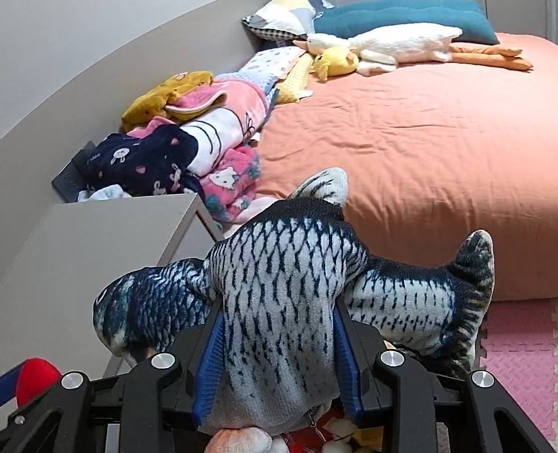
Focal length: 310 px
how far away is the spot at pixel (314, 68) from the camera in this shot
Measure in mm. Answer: Its depth is about 1308 mm.
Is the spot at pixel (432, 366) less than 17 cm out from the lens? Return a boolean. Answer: true
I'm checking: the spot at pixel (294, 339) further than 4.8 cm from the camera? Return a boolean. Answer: true
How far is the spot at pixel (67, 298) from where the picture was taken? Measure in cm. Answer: 36.3 cm, roughly.
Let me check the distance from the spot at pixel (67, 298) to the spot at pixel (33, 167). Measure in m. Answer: 0.428 m or so.
